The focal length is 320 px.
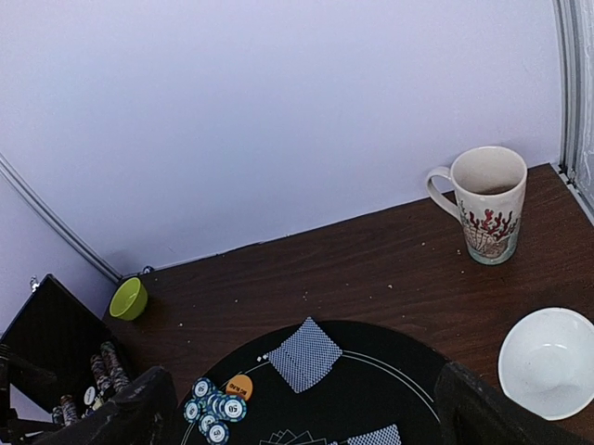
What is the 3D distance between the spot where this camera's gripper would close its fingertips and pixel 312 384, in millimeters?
325

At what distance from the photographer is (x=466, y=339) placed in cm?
32.7

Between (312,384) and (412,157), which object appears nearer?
(312,384)

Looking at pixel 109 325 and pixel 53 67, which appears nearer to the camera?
pixel 53 67

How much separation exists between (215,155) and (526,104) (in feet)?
1.710

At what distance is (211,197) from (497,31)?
0.560 metres

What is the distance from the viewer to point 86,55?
0.401m

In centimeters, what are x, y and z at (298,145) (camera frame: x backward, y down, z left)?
(-49.1, -11.8, 0.5)

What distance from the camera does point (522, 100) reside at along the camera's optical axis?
1.232 feet

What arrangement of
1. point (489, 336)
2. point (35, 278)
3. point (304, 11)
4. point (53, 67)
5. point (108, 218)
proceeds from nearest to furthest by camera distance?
1. point (489, 336)
2. point (304, 11)
3. point (53, 67)
4. point (35, 278)
5. point (108, 218)

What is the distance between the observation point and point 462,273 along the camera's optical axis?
391 mm

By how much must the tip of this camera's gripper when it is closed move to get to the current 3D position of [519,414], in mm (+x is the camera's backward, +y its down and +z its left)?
(38, -7, -52)

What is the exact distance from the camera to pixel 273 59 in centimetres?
40.0

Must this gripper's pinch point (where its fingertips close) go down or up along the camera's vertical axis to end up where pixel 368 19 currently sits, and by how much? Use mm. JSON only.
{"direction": "up", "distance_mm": 313}

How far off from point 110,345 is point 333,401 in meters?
0.518

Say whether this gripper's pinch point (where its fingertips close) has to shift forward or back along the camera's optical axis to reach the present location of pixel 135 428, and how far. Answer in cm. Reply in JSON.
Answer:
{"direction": "back", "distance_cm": 2.6}

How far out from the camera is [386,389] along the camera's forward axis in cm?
33.0

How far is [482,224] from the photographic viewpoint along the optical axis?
1.069ft

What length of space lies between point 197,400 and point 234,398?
7.9 cm

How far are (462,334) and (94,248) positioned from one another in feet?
3.048

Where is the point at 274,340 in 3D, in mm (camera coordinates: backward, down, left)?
(-455, 184, 41)

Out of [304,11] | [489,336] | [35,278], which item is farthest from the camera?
[35,278]

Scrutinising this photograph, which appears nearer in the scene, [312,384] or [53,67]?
[312,384]

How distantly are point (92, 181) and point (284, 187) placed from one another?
0.450 metres

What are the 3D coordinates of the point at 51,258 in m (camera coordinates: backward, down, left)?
(-0.692, 0.109, 0.704)

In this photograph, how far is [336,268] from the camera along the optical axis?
0.506 m

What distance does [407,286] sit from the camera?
421mm
